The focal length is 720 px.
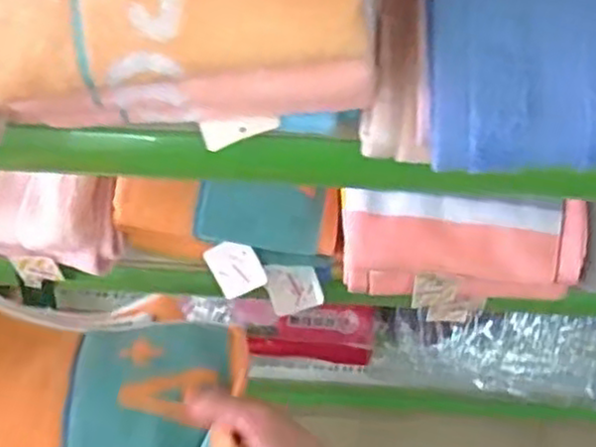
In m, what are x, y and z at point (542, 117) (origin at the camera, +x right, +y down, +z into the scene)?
(0.107, -0.046, 0.316)

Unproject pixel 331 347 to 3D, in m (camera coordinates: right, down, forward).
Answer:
(0.044, 0.160, 0.906)

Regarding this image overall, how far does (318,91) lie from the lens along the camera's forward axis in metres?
0.34

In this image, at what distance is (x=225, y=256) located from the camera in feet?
2.17

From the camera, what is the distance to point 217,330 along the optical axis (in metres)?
0.54

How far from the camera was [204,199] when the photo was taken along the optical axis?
2.060ft

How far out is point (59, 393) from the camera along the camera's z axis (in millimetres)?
459

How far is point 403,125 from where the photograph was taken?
367 mm

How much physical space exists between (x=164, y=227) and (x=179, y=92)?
0.34 meters

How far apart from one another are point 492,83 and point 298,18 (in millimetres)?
90

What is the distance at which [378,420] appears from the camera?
139.3 centimetres

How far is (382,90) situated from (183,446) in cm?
24.8

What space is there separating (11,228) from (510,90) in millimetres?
480

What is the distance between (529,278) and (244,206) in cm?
24.8

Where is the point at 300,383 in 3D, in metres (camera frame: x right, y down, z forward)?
(0.005, 0.231, 1.018)

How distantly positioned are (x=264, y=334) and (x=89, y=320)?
39.8 cm

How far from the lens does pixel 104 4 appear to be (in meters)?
0.30

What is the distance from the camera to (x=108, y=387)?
0.47 meters
